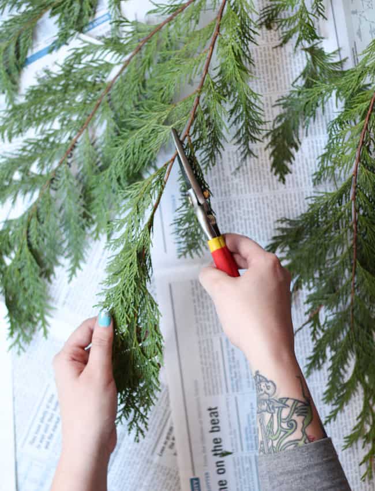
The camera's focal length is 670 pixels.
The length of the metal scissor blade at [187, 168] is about 0.092 m.
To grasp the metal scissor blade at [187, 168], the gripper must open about 0.012 m.
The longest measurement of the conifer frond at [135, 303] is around 0.290 m.
